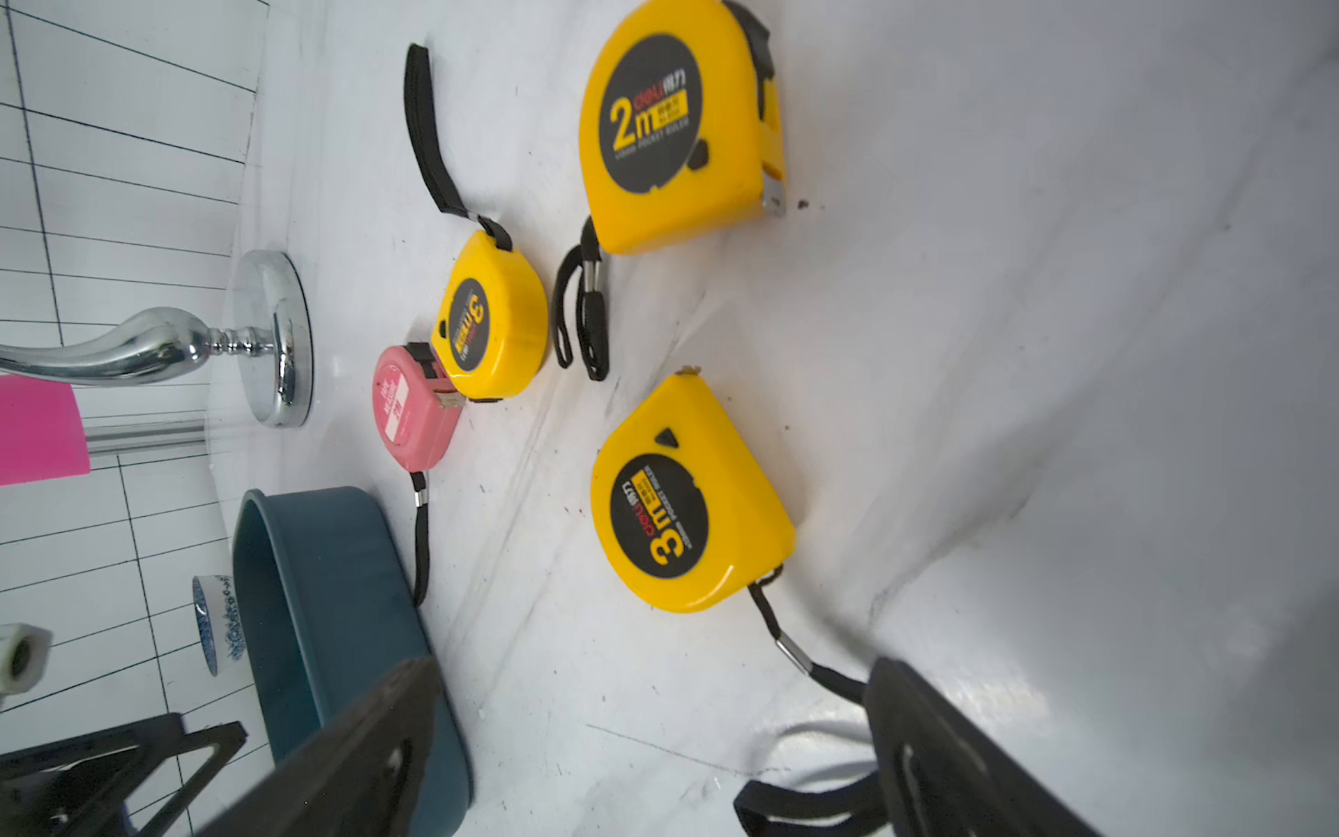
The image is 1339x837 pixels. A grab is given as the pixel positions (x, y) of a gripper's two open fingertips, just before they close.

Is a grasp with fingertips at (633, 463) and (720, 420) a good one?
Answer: No

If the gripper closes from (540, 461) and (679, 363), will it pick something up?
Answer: No

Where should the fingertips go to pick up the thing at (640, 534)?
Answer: [[631, 388], [773, 628]]

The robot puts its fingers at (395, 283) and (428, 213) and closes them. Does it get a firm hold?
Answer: No

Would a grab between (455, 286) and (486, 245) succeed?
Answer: No

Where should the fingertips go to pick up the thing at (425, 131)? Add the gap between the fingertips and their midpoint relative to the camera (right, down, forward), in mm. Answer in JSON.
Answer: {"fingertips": [[416, 199], [457, 113]], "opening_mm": 54, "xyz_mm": [-110, -123, 238]}

